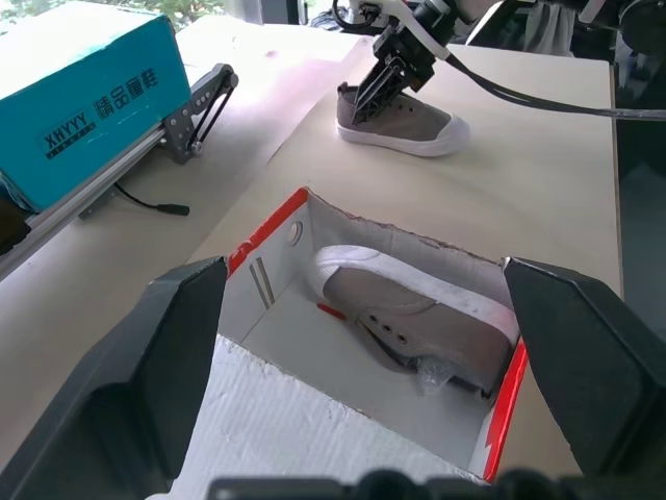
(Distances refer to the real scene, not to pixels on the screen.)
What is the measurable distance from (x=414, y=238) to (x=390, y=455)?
0.153m

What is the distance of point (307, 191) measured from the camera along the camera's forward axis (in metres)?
0.336

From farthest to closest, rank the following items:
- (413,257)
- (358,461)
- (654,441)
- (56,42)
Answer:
(56,42)
(413,257)
(358,461)
(654,441)

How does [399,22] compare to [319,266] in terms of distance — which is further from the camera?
[399,22]

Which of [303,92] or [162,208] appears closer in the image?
[162,208]

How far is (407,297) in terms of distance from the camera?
0.939 feet

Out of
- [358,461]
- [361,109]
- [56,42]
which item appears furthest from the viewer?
[361,109]

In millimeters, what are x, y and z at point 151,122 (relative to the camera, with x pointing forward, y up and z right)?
(444, 140, -195)

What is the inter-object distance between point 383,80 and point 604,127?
0.966 feet

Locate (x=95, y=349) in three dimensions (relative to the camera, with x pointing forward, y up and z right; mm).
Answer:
(65, -16, -38)

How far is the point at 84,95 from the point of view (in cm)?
37.2

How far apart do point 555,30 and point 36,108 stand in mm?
1058

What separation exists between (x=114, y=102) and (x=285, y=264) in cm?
23.9

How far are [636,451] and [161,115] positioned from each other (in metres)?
0.492

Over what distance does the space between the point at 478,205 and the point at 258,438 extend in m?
0.322

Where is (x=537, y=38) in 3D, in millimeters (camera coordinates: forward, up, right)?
(954, 505, 492)

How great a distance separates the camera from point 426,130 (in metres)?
0.470

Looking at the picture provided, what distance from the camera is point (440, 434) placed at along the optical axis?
0.918 feet

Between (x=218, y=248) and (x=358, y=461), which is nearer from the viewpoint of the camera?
(x=358, y=461)

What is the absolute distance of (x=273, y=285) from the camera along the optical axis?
0.354 metres

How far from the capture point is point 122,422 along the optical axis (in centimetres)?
6.3

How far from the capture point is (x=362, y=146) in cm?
51.1

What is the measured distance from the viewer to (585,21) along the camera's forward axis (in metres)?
0.332
